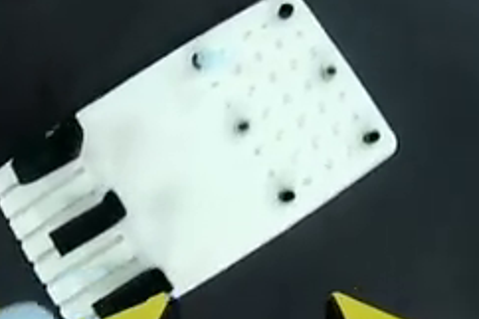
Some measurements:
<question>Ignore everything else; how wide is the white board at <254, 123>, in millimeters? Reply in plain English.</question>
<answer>Edge to edge, the white board at <254, 123> spans 160mm.</answer>
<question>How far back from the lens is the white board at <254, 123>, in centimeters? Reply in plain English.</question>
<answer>The camera sees the white board at <254, 123> at a depth of 31.6cm.</answer>
